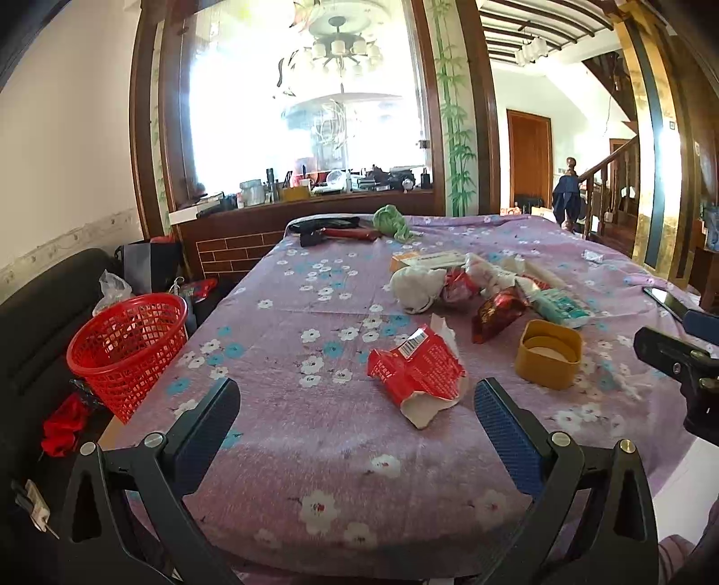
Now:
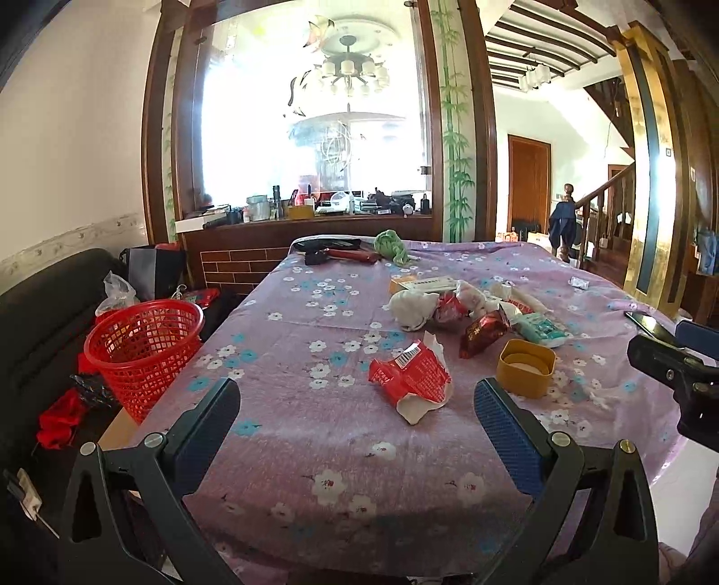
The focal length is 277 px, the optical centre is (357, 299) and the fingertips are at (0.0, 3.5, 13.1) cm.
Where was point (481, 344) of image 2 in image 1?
[496, 327]
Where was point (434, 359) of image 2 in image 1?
[444, 347]
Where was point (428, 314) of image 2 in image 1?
[435, 293]
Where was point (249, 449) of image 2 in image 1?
[228, 465]
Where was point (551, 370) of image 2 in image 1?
[578, 355]
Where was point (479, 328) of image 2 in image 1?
[494, 308]
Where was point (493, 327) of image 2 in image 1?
[509, 306]
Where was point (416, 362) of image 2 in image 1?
[423, 351]
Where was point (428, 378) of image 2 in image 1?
[437, 371]
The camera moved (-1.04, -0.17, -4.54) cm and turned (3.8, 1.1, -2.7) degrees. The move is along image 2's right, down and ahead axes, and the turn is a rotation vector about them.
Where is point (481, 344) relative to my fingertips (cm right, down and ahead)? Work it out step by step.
Same point in image 1: (496, 327)
Lens distortion: small
Corrected for the turn = (496, 327) rotated by (-3.8, -1.1, 2.7) degrees = (489, 352)
Parallax in x = 489 - 481 = 8 px, too small to triangulate
Depth: about 31.3 cm
Right of the camera: about 15.2 cm
Down from the camera: about 5.6 cm
Offset = (right, down, depth) - fingertips = (15.2, 5.6, 31.3) - (0.0, 3.5, 13.1) = (15.2, 2.1, 18.2) cm
Would the fingertips close on that exact spot? no
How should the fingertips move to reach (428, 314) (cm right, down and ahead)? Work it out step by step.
Same point in image 1: (435, 293)
Lens distortion: small
Corrected for the turn = (435, 293) rotated by (-3.8, -1.1, 2.7) degrees = (429, 315)
Parallax in x = 429 - 428 = 1 px, too small to triangulate
Depth: about 36.5 cm
Right of the camera: about 9.6 cm
Down from the camera: about 2.0 cm
Offset = (right, down, depth) - fingertips = (9.6, 2.0, 36.5) - (0.0, 3.5, 13.1) = (9.6, -1.5, 23.4) cm
Would the fingertips close on that exact spot? no
